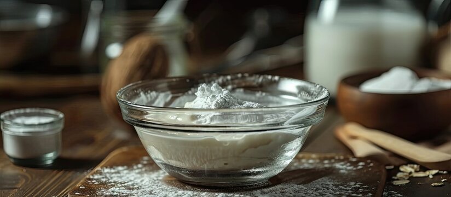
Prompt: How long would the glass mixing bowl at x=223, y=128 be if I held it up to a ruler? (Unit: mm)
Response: 156

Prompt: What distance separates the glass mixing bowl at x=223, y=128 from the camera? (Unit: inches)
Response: 30.3

